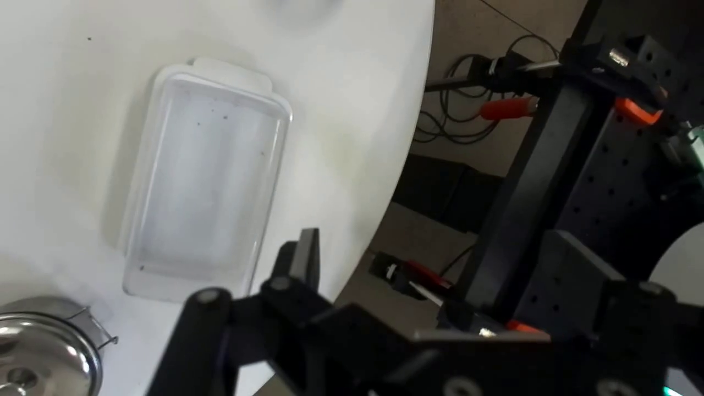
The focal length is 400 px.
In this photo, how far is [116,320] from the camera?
1.036 ft

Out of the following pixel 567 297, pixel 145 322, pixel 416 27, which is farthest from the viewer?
pixel 416 27

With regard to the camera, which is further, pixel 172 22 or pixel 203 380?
pixel 172 22

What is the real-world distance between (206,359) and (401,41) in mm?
336

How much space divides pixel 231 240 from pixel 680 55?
0.408m

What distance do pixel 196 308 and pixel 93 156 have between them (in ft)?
0.822

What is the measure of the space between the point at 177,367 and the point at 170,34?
0.285m

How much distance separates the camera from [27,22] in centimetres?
27.3

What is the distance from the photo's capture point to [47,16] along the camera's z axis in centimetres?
27.6

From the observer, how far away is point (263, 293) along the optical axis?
0.114 metres

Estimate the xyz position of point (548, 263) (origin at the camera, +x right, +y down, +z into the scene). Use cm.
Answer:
(7.4, 2.5, 15.3)

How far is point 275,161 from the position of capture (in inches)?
13.29

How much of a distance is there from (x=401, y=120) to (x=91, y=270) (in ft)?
0.925

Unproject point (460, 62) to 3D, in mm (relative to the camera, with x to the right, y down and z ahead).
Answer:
(363, -464, 1372)

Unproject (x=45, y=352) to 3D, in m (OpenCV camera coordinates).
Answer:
(-0.198, 0.099, 0.260)

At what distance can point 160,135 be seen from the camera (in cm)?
30.7

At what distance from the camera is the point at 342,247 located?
0.371m

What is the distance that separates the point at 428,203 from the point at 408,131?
201 millimetres

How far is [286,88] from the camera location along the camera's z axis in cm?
33.4

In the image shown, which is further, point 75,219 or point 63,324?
point 75,219

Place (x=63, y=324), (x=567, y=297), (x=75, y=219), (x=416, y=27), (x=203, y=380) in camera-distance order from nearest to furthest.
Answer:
(x=203, y=380) < (x=567, y=297) < (x=63, y=324) < (x=75, y=219) < (x=416, y=27)

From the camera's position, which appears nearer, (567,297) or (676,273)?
(567,297)

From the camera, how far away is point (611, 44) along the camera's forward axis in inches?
10.23
